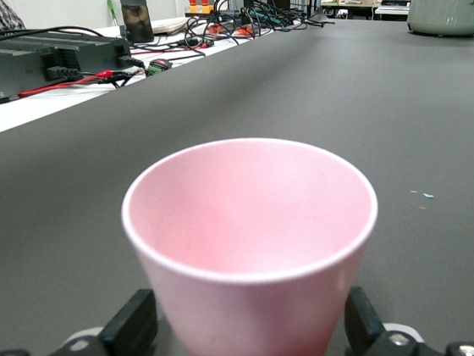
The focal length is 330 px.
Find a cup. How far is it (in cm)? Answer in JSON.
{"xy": [253, 258], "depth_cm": 15.9}
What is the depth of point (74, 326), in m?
0.150
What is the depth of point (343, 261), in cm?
7.8
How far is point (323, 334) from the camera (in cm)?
10.2
